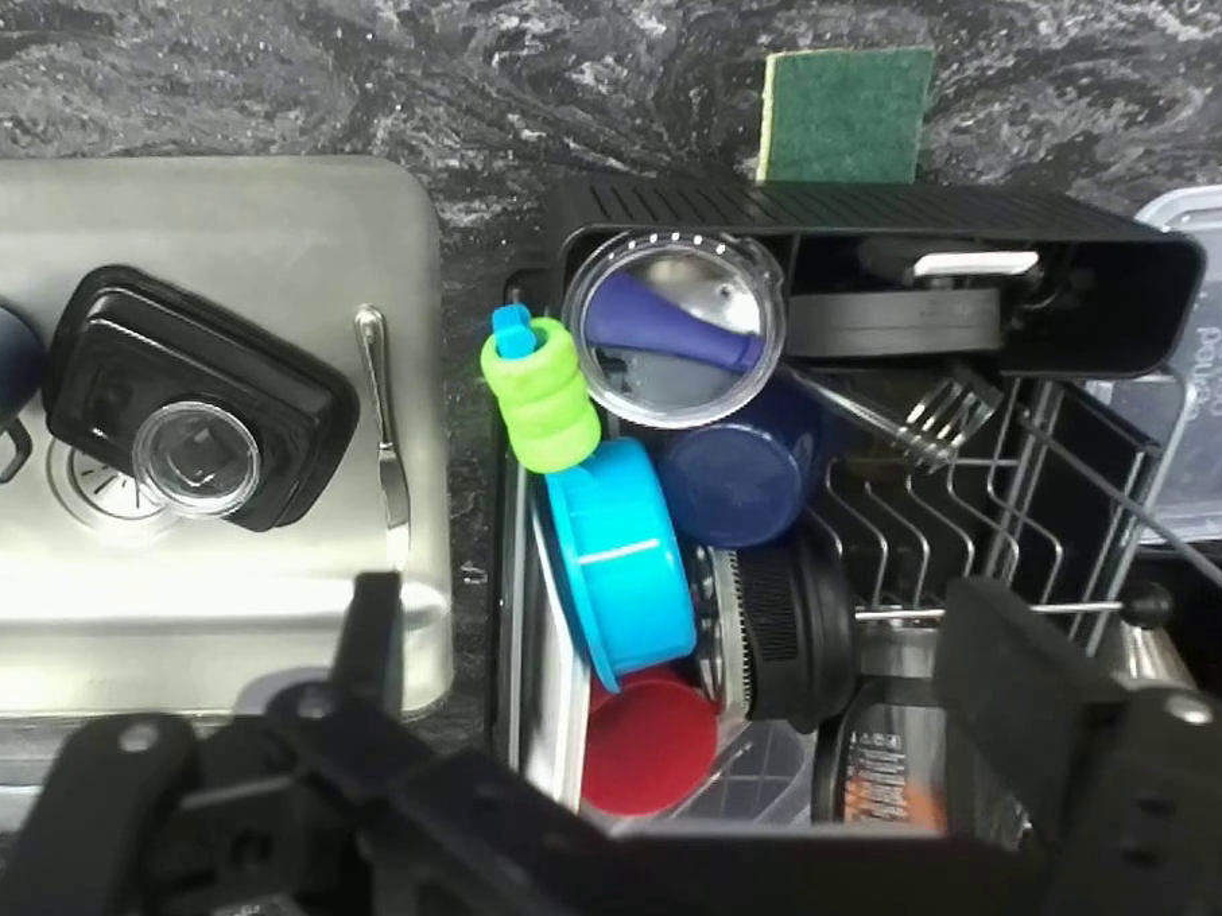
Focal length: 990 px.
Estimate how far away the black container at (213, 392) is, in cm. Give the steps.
Real size ≈ 21.5 cm
Edge pixels: (55, 336), (338, 464)
Apparent size = sqrt((338 - 55)^2 + (464 - 336)^2) = 311 px
Depth = focal length * real size / apparent size = 990 * 21.5 / 311 = 68.4 cm
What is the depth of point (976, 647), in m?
0.150
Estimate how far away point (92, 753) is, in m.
0.104
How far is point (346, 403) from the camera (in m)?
0.736
